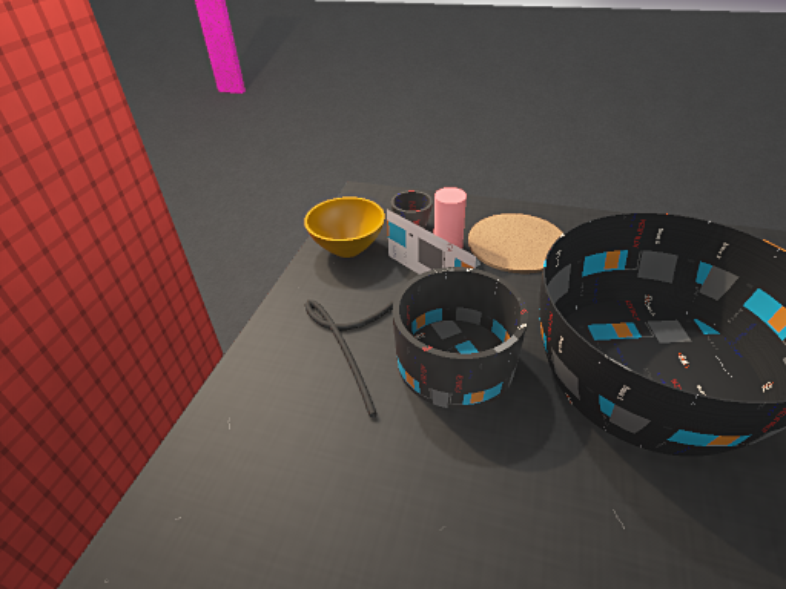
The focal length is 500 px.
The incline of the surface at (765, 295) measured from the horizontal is 80 degrees.
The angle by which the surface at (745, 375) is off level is 0 degrees.
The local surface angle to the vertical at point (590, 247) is 7 degrees.
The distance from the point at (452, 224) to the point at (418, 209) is 8 centimetres.
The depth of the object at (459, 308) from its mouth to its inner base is 5 centimetres.
